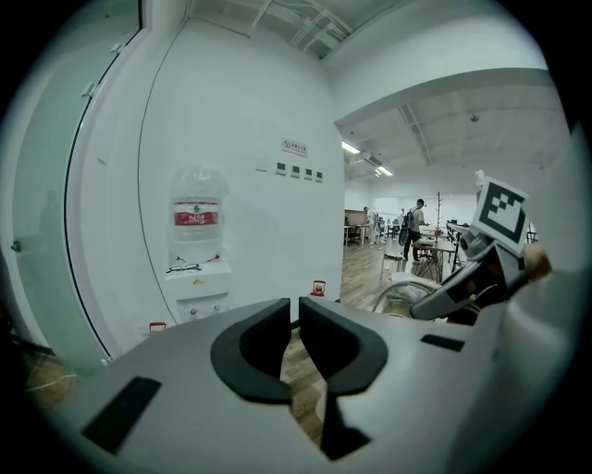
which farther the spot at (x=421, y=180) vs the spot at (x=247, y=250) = the spot at (x=421, y=180)
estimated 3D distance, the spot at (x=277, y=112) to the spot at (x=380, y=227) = 4.58 meters
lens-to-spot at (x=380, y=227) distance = 4.26 meters
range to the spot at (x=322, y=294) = 1.03 meters
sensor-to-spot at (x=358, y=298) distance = 1.65 meters
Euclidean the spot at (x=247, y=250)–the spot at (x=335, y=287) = 1.05 meters
